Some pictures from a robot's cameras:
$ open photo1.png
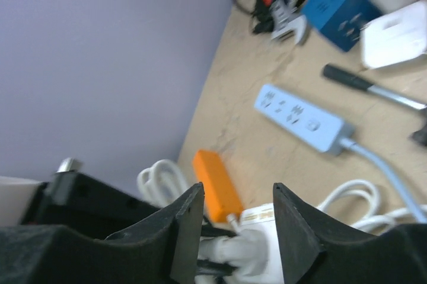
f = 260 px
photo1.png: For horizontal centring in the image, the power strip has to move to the left.
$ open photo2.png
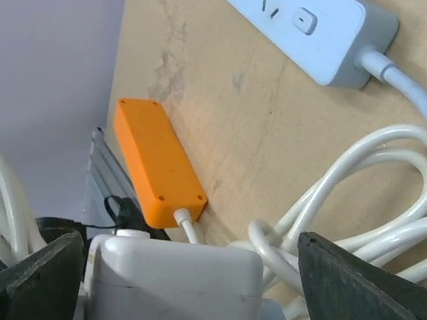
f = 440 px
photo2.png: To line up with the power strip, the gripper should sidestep right.
